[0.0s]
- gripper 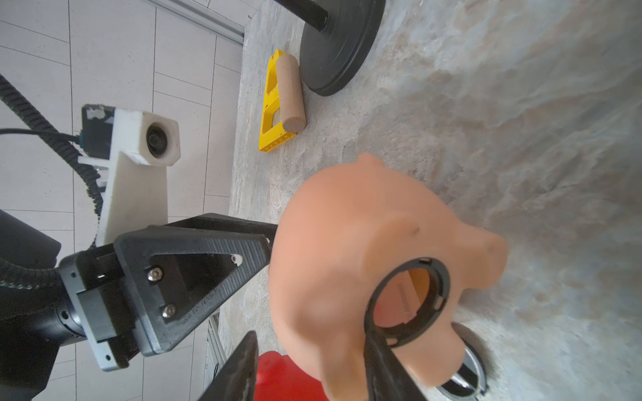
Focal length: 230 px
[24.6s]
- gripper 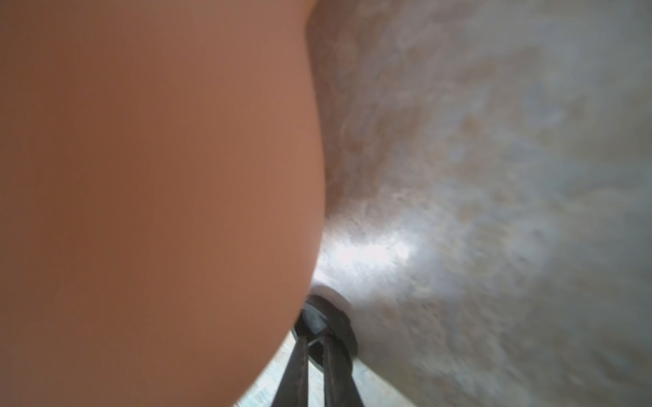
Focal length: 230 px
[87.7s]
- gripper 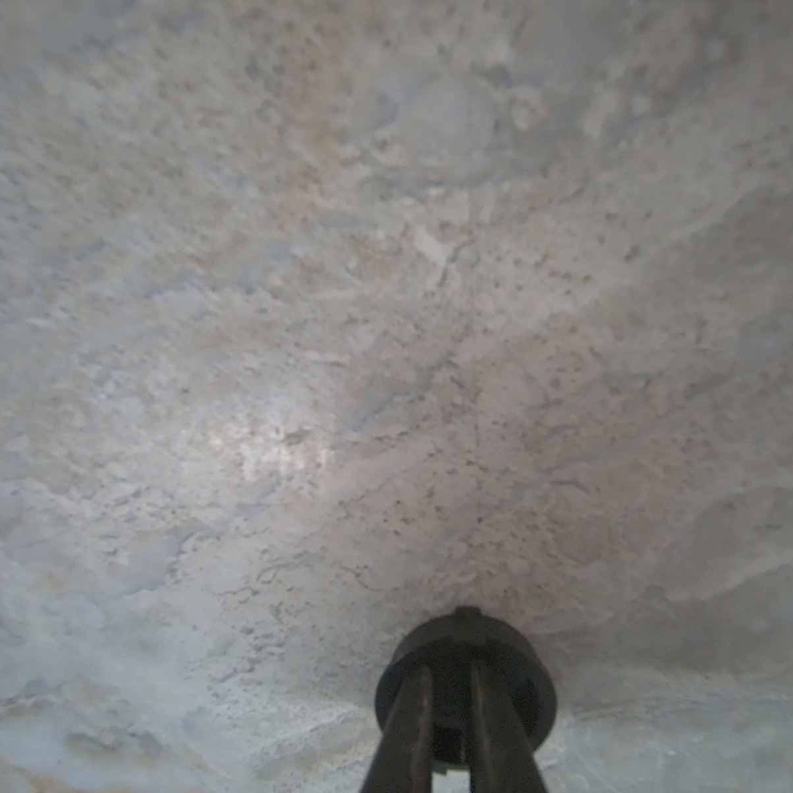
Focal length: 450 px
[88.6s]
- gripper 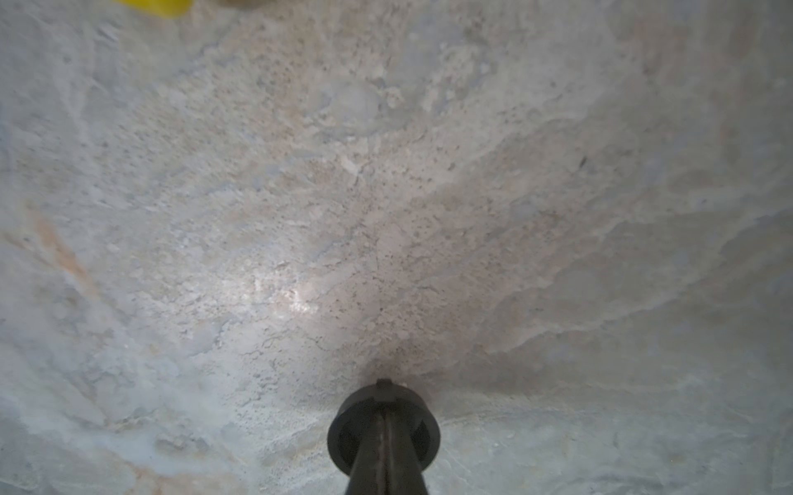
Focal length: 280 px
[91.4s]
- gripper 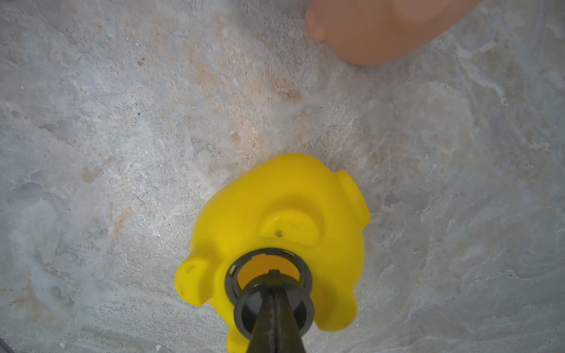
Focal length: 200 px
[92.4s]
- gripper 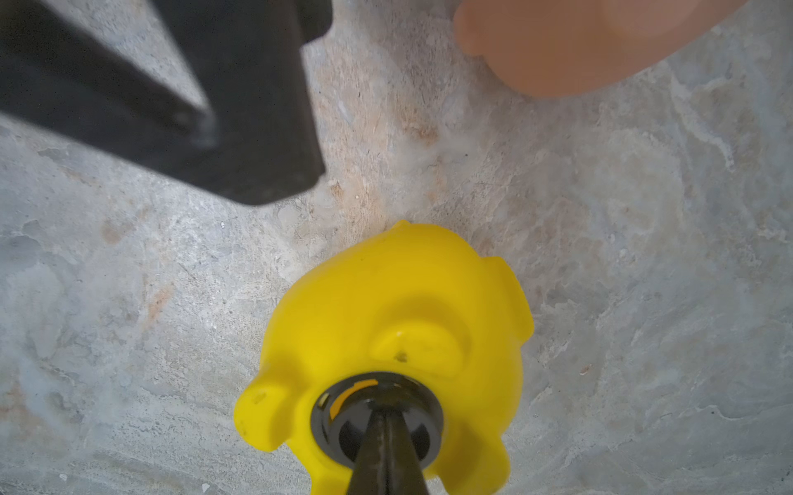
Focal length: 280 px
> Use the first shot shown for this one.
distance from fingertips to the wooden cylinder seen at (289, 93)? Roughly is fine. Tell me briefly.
Estimated at 27cm.
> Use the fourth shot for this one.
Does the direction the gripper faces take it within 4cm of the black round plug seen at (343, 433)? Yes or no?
yes
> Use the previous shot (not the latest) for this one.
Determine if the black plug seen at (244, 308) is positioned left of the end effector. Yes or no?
yes
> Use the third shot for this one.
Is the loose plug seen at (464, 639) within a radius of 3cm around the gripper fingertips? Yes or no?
yes
